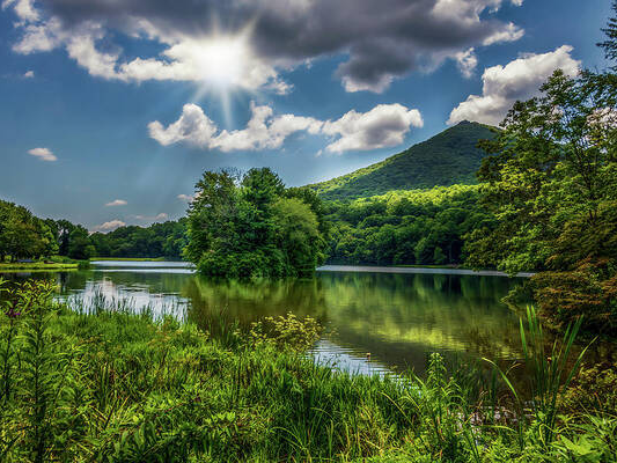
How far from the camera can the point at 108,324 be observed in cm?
855

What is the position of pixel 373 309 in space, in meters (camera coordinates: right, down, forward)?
(3.28, 3.99, 18.09)

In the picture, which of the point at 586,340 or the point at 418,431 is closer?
the point at 418,431

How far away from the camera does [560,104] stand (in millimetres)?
17363

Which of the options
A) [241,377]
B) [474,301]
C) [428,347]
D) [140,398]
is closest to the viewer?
[140,398]

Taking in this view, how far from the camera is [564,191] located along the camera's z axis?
16257 millimetres

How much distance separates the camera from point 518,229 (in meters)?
19.6

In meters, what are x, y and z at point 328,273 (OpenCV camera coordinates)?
(3.17, 6.98, 58.24)

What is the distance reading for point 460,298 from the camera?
939 inches

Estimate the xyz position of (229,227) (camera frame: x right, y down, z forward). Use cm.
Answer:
(-860, -43, 3811)

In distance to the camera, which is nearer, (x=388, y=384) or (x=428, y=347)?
(x=388, y=384)

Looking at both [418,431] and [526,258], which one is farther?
[526,258]

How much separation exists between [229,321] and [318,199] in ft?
160

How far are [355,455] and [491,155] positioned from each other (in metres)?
26.9

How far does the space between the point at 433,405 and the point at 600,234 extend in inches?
389

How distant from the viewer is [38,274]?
35700 mm

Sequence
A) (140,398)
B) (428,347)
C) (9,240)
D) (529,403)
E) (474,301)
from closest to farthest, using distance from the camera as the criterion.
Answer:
(140,398) < (529,403) < (428,347) < (474,301) < (9,240)

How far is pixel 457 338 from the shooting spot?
11.9 m

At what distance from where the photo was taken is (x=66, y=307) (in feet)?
34.4

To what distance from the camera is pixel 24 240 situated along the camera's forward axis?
52.5 m

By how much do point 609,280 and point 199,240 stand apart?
128ft

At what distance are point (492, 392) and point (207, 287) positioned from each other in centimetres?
2449

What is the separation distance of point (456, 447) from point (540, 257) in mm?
17034
